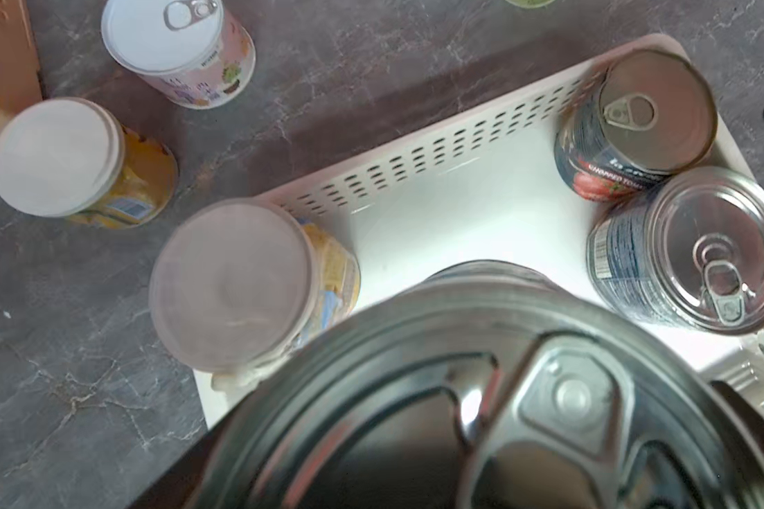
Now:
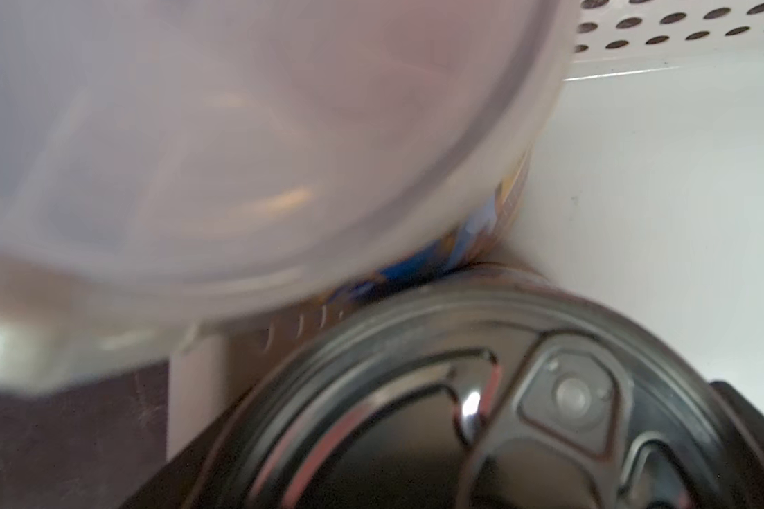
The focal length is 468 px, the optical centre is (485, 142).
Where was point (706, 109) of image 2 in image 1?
[430, 196]
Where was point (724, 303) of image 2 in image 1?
hidden
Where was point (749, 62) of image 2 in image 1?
[448, 167]
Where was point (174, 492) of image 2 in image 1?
on the gripper
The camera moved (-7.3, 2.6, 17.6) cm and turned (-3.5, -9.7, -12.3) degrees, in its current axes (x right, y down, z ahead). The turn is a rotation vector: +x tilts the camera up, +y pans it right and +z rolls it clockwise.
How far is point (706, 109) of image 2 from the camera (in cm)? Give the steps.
Same point in image 1: (430, 196)
Lens distortion: small
Without the rotation = (430, 196) rotated by (3.5, 9.7, 12.3) degrees = (502, 163)
Disparity in x = 502 - 706 = -204 px
Pixels from centre = 502 - 485 = 17 px
Depth = (focal length * move right - pixels from centre * move ahead) / disparity = (468 * (-7.3) - 17 * 17.6) / (-204) = (-3416.4 - 299.2) / (-204) = -3715.6 / (-204) = 18.2 cm
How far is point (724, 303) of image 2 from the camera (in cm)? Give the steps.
Same point in image 1: hidden, so can't triangulate
Depth by eye ~ 17.1 cm
